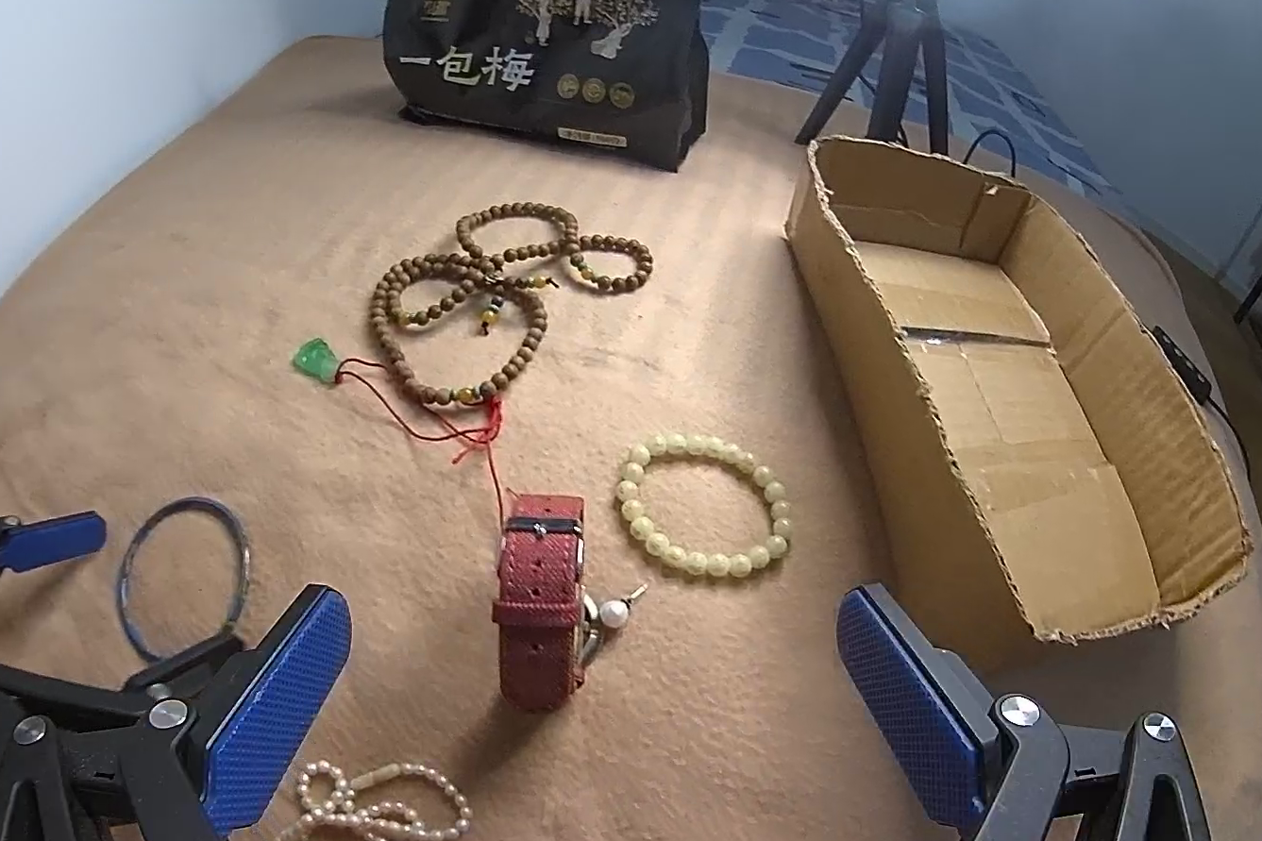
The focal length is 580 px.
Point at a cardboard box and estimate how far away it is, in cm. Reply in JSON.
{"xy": [1049, 471], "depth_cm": 20.6}
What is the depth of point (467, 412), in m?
0.225
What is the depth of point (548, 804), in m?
0.143
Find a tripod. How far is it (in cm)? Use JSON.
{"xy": [901, 20], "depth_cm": 24.3}
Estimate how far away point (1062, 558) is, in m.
0.178
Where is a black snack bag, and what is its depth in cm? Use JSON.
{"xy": [561, 37], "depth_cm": 31.3}
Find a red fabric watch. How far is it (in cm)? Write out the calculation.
Pixel: (535, 612)
Edge pixels: (495, 603), (581, 603)
Size in the image = 581 − 495 = 86 px
Actual size ≈ 2.0 cm
Distance = focal length × actual size ÷ size in the image = 580 × 2.0 ÷ 86 = 13.5 cm
